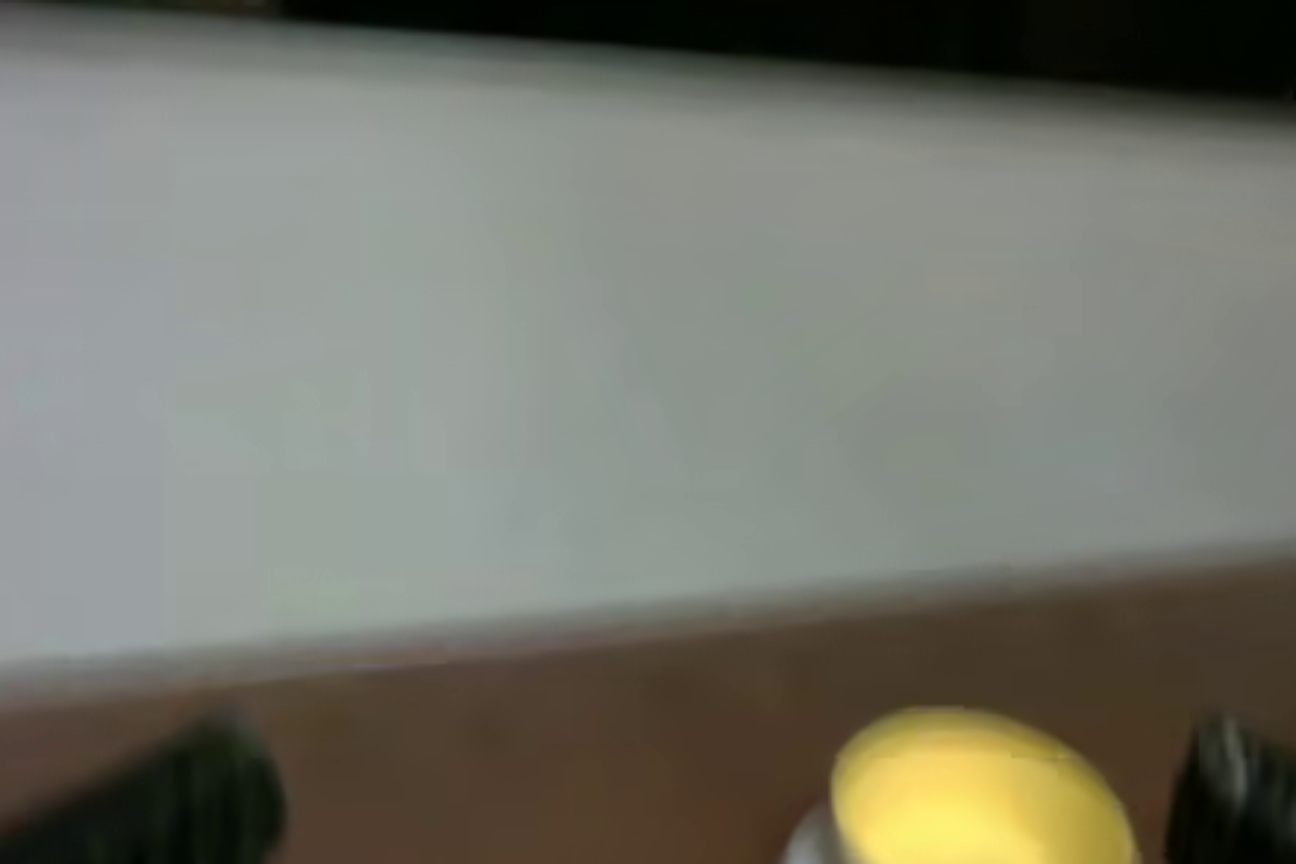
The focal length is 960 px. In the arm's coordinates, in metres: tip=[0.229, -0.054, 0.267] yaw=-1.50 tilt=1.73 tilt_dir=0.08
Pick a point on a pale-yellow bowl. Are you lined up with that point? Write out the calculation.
Pale-yellow bowl: at (985, 839)
Going straight down, the gripper lands: below the picture
Gap right in the picture: about 0.124 m
Gap up in the picture: about 0.268 m
Picture right, in the arm's axes = (cos(yaw), sin(yaw)) = (cos(-1.50), sin(-1.50)) = (0.071, -0.997)
Picture up, in the arm's axes = (-sin(yaw), cos(yaw)) = (0.997, 0.071)
Move = gap right * picture right + gap up * picture up = 0.124 * (0.071, -0.997) + 0.268 * (0.997, 0.071) = (0.276, -0.105) m
New position = tip + move = (0.229, -0.054) + (0.276, -0.105) = (0.505, -0.159) m
Distance to move = sqrt(0.276^2 + (-0.105)^2) = 0.295 m
Lined up (within 0.02 m)? 0.295 >= 0.02, so no
